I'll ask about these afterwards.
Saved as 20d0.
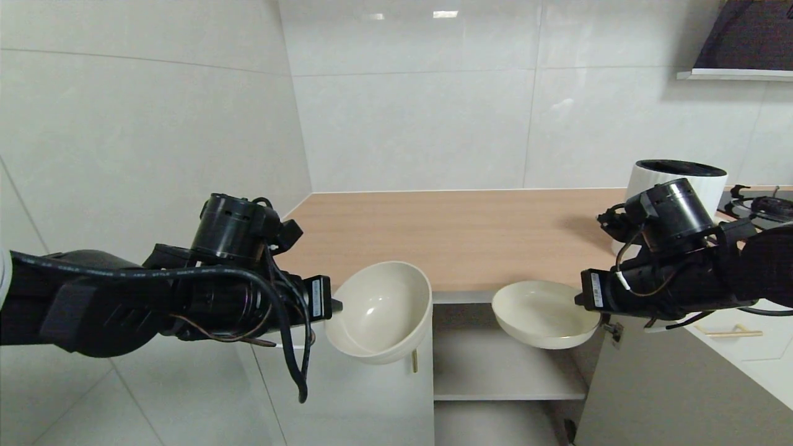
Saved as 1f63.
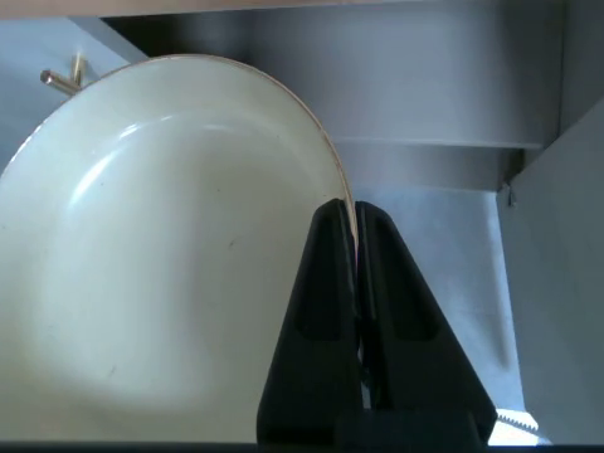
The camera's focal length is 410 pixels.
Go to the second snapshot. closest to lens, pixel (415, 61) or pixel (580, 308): pixel (580, 308)
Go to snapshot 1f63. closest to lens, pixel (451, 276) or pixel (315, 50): pixel (315, 50)
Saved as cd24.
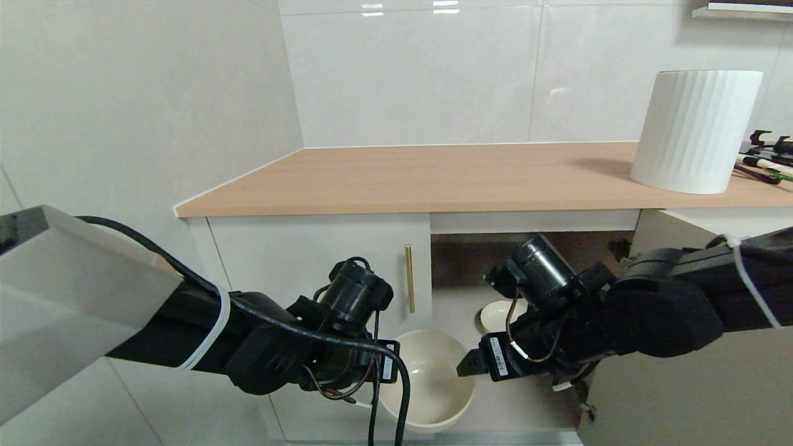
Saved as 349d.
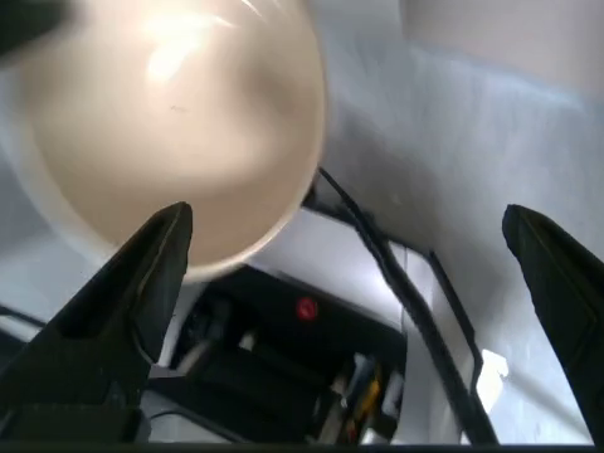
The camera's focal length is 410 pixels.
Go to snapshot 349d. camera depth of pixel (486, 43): 52 cm
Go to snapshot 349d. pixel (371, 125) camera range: 71 cm
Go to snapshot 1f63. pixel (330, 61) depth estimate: 55 cm
